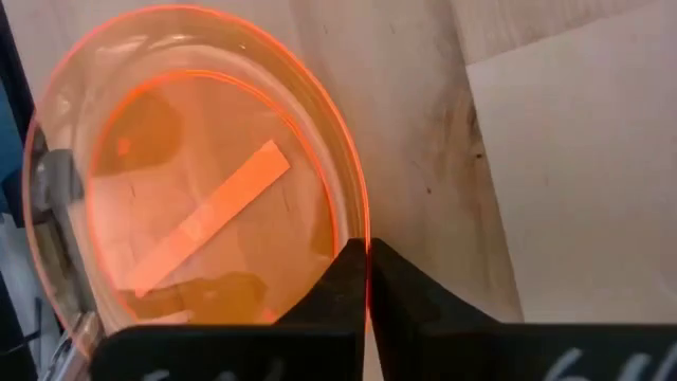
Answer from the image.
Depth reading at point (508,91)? 0.089 m
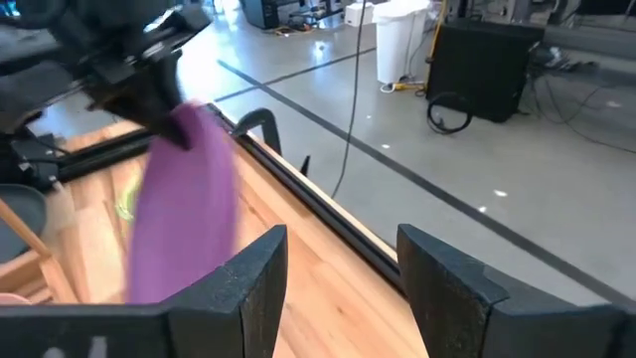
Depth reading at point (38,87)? 0.184 m
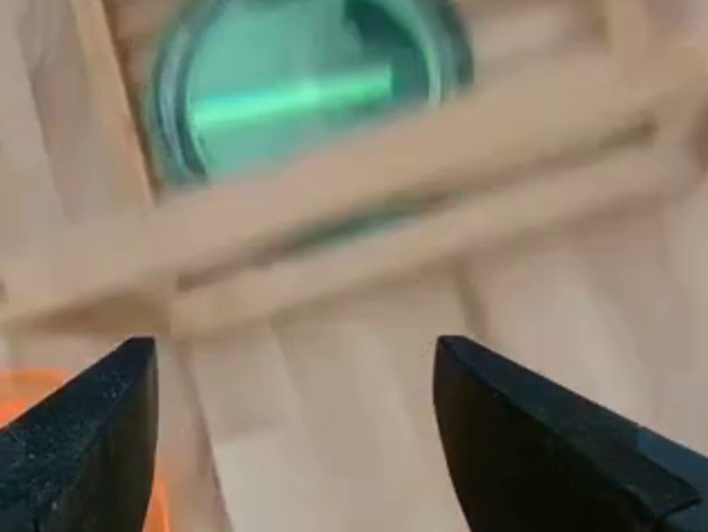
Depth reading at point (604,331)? 0.340 m
